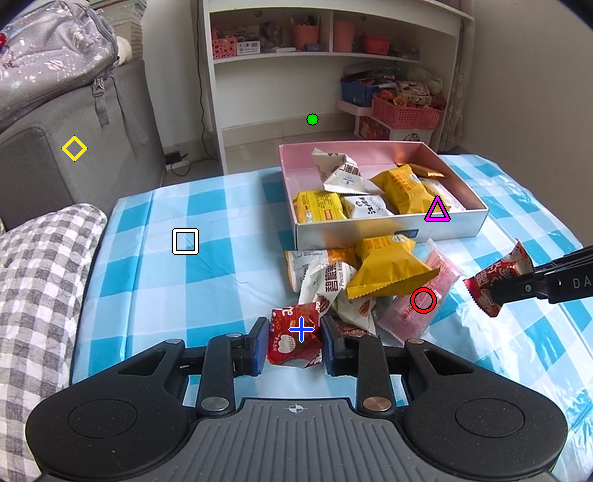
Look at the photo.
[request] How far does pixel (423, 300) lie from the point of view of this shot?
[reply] Roughly 8.9 inches.
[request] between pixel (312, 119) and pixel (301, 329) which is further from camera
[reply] That's pixel (312, 119).
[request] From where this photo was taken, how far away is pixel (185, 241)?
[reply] The camera is 12.5 inches from pixel (185, 241).
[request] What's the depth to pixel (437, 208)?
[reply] The camera is 12.3 inches from pixel (437, 208).
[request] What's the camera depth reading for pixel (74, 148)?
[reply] Around 12.2 inches.
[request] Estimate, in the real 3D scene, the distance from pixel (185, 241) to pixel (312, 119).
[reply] The distance is about 47.0 inches.
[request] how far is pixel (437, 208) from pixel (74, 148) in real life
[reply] They're about 21.4 inches apart.
